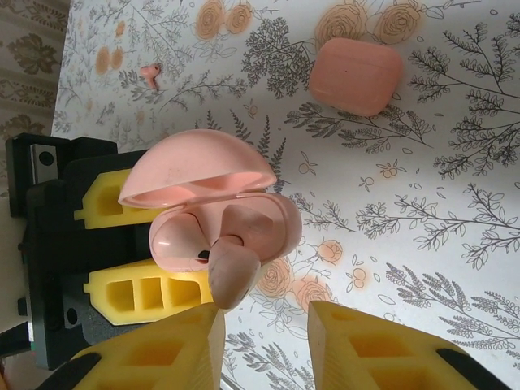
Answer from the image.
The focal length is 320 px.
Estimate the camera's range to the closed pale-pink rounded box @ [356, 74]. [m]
Around 0.202 metres.
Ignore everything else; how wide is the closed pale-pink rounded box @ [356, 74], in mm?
Probably around 58 millimetres.
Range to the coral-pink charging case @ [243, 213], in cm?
I'd say 9.7 centimetres.
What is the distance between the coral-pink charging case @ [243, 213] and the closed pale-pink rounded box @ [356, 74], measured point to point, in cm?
About 14.9 centimetres, straight-line.
